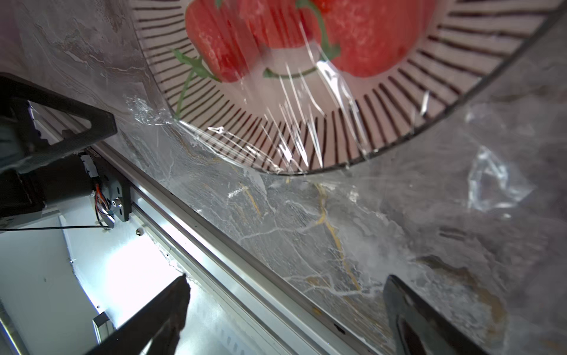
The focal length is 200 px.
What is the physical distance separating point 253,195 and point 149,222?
0.205 m

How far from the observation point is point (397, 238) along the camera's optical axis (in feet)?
0.379

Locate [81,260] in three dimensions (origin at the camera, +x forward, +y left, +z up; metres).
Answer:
(0.549, 0.560, -0.223)

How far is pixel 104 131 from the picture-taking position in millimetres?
154

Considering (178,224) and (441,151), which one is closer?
(441,151)

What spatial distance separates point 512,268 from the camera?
0.305ft

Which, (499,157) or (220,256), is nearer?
(499,157)

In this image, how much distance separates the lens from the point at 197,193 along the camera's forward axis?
20.4 centimetres

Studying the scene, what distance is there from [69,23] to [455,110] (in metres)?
0.415

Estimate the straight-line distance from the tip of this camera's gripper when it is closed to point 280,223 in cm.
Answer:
6.4

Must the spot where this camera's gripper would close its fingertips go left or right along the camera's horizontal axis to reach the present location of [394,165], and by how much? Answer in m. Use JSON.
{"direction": "right", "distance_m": 0.059}

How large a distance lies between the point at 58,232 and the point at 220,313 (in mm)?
685

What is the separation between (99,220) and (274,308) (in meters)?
0.345

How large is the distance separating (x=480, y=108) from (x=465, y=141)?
0.045 feet

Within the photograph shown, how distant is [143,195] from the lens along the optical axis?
0.890 ft

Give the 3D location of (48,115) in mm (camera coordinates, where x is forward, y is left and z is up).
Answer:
(386, 459, 106)

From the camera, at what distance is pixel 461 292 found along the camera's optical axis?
0.348ft

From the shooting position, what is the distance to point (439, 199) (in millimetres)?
101

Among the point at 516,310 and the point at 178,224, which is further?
the point at 178,224

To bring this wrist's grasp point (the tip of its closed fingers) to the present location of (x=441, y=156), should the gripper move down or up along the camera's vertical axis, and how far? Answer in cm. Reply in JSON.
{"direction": "up", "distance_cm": 5.8}

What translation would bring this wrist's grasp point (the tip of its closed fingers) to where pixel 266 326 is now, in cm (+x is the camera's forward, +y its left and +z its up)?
(10.5, 1.8, -9.2)

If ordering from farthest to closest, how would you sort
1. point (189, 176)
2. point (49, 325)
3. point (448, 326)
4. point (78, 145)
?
point (49, 325) > point (189, 176) > point (78, 145) > point (448, 326)

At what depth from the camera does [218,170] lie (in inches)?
7.04

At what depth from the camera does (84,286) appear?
0.631 meters

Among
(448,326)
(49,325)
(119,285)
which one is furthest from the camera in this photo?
(49,325)

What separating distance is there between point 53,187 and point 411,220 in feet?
1.360

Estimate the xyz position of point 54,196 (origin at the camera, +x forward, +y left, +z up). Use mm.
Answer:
(270, 313, -29)
